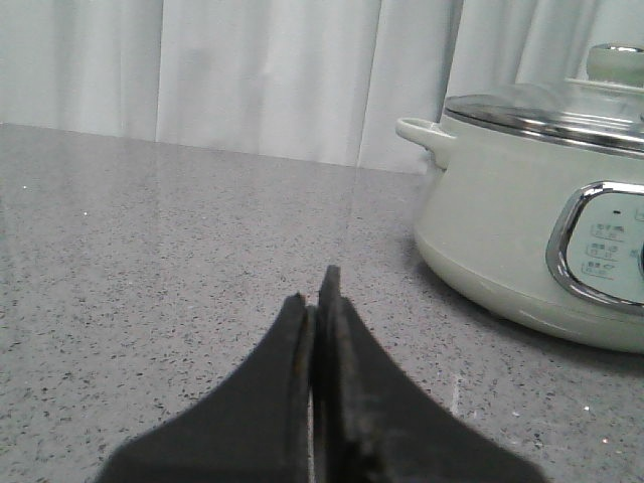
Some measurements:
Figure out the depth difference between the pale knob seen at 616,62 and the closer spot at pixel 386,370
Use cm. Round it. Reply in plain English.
Behind the spot at pixel 386,370, at a greater camera distance, sits the pale knob seen at 616,62, by 26 cm.
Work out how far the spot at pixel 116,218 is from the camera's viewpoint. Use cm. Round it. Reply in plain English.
The depth of the spot at pixel 116,218 is 45 cm.
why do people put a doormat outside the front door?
So people can wipe dirt off their shoes before coming in.
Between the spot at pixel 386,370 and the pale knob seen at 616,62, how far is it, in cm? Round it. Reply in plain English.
The real-world distance between the pale knob seen at 616,62 and the spot at pixel 386,370 is approximately 36 cm.
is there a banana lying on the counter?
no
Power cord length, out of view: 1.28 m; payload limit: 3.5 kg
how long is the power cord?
1.28 m
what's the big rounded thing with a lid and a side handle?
a slow cooker or pot
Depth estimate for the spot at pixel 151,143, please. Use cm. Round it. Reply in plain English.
The camera is separated from the spot at pixel 151,143 by 76 cm.
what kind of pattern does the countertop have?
fine dark and light speckles
